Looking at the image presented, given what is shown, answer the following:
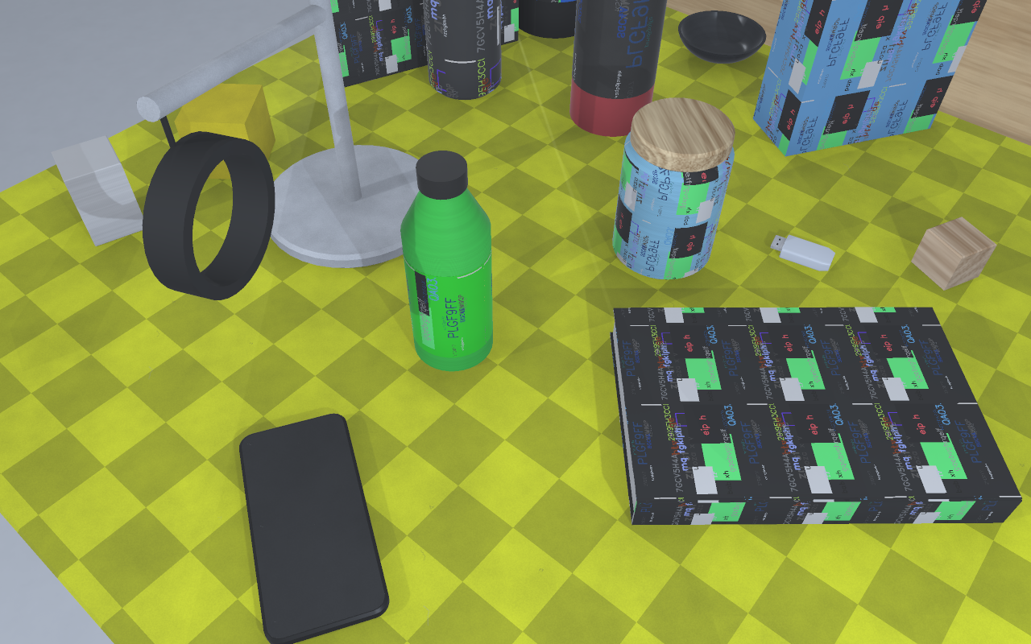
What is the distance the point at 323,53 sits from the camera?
1.931 feet

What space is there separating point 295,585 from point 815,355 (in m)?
0.36

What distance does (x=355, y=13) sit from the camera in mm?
778

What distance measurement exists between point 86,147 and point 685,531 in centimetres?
52.4

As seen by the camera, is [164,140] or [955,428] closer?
[955,428]

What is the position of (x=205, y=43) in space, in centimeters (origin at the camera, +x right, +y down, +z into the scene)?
(-97.1, -87.5, 263.8)

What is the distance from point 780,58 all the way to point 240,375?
1.699ft

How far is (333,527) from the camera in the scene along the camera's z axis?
0.50 m

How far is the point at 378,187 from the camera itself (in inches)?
27.58

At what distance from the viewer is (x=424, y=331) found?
1.850 ft

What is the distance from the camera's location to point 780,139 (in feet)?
2.48

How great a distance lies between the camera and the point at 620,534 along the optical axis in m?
0.51

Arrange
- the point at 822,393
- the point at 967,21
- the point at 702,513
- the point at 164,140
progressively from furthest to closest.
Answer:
1. the point at 164,140
2. the point at 967,21
3. the point at 822,393
4. the point at 702,513

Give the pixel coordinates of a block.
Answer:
[99,189]

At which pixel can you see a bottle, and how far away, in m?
[448,266], 0.512 m

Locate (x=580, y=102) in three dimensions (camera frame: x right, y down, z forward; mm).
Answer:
(59, -200, 765)

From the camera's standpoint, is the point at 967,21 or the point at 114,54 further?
the point at 114,54

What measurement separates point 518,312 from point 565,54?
0.37 m

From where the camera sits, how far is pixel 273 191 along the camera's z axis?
0.51m
